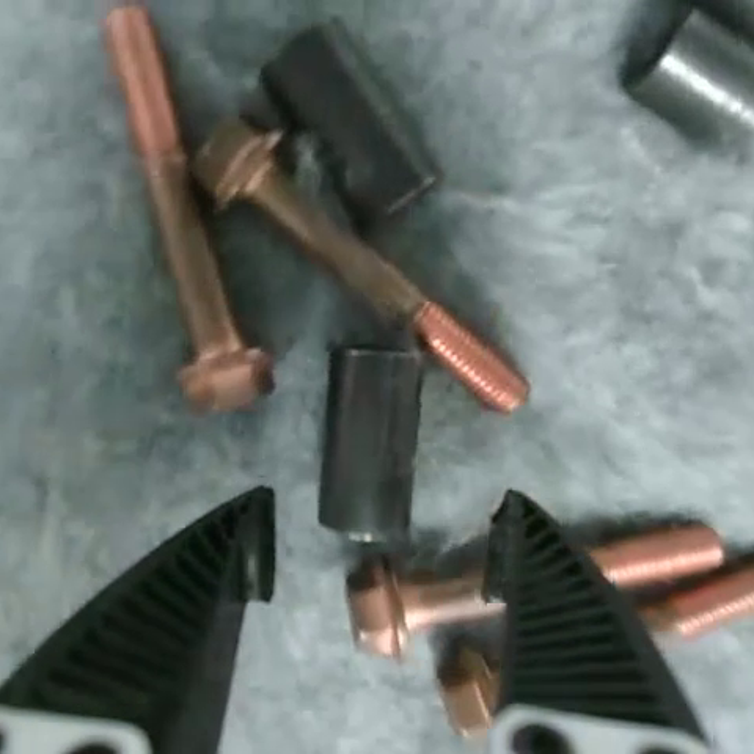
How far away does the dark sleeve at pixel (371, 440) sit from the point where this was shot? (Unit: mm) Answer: Around 126 millimeters.
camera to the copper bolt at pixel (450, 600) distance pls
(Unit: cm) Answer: It's roughly 13 centimeters from the lens.
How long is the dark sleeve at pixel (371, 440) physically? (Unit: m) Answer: 0.04 meters, roughly.
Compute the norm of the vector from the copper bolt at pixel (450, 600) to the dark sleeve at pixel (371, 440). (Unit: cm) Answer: That's roughly 4 centimeters.
